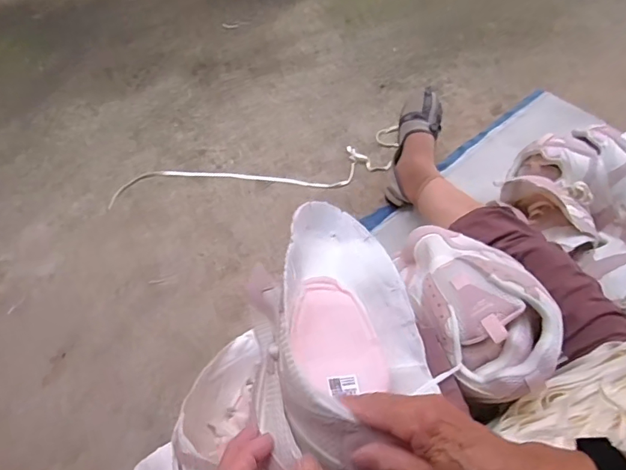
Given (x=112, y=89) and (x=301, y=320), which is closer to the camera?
(x=301, y=320)

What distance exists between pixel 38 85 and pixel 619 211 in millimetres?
1421

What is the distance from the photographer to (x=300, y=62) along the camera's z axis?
121.8 cm

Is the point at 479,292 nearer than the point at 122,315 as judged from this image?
Yes

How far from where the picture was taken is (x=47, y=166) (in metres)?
1.115

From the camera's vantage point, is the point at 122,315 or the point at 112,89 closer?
the point at 122,315

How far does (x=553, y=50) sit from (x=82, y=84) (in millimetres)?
1224

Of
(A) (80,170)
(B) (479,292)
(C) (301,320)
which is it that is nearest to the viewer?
(C) (301,320)

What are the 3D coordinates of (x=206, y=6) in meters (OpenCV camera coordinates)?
(-0.310, -0.663, 1.356)

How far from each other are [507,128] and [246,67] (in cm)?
67.8

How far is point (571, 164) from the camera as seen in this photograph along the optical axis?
799 mm

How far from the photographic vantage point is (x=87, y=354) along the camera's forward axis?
0.892m

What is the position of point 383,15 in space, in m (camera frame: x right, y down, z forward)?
(0.202, -0.628, 1.335)

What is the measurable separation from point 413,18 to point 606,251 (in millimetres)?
869

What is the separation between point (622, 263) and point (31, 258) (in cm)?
112.6

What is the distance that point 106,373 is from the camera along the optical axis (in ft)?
2.846

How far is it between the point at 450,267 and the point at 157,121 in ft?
2.877

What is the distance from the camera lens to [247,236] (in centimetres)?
97.9

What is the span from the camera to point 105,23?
137.2cm

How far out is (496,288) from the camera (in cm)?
47.7

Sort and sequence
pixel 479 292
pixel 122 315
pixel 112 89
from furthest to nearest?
1. pixel 112 89
2. pixel 122 315
3. pixel 479 292

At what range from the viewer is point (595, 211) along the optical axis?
0.818m

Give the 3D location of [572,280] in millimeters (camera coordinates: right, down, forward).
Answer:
(306, 54, 550)
